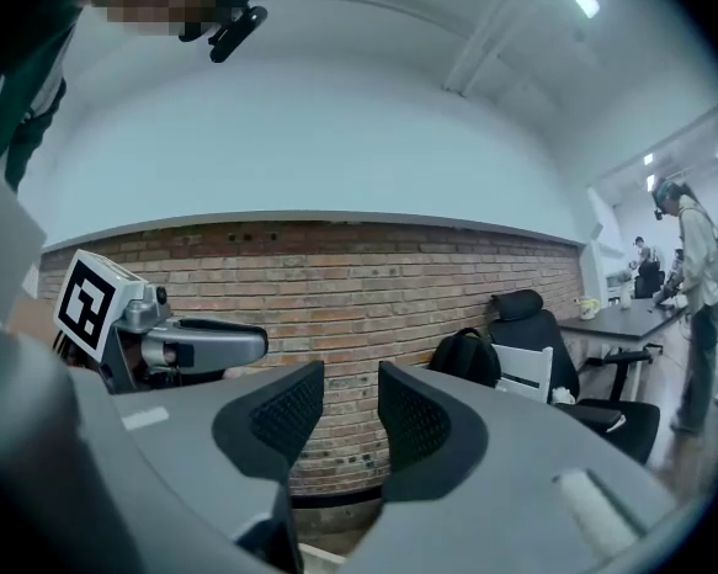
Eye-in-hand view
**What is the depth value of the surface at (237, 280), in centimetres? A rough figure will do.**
approx. 69 cm

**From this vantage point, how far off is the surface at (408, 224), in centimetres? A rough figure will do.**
approx. 89 cm

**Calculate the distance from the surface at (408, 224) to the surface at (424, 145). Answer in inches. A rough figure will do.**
approx. 19 in

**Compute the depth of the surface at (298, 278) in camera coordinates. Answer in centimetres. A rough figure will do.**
approx. 75 cm

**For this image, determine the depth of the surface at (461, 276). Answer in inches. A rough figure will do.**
approx. 37 in

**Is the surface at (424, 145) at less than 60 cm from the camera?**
nope

